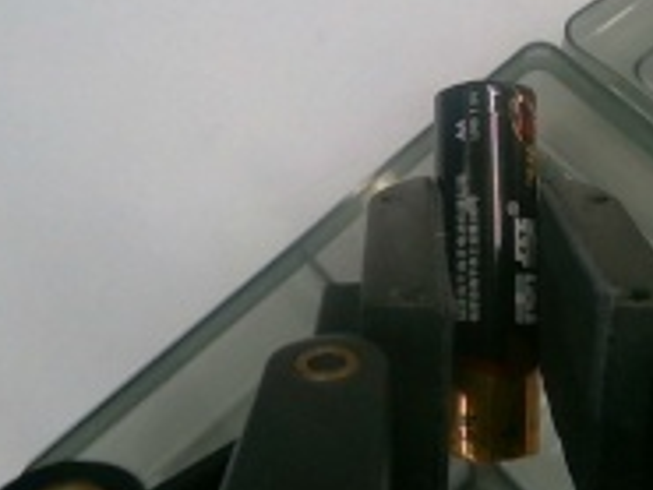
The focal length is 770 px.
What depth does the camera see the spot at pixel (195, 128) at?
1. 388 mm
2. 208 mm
2. 208 mm
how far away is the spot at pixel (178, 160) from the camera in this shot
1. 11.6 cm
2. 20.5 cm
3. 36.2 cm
2. 20.5 cm
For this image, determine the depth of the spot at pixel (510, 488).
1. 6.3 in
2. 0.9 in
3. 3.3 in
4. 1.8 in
1. 6.3 in
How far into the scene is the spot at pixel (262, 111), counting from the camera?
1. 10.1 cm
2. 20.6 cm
2. 20.6 cm
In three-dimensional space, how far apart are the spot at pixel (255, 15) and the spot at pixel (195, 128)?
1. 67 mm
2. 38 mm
2. 38 mm
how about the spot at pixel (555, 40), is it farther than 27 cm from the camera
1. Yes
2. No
2. No
